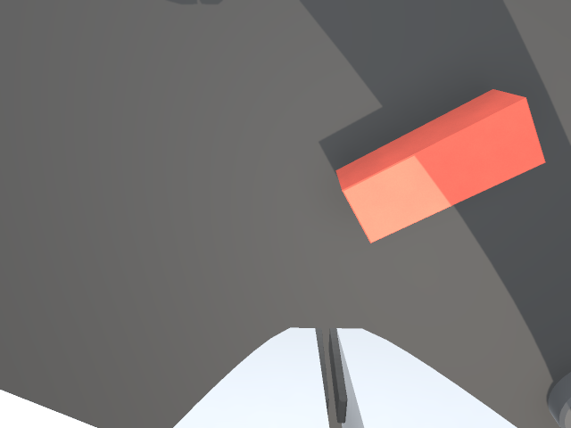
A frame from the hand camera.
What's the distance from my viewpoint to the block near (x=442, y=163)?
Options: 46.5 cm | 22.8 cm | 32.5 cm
22.8 cm
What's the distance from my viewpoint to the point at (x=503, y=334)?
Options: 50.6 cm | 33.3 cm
33.3 cm
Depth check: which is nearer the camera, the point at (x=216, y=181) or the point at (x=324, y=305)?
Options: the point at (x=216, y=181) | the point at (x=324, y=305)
the point at (x=216, y=181)
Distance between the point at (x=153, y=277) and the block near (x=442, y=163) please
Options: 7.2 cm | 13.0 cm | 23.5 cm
23.5 cm
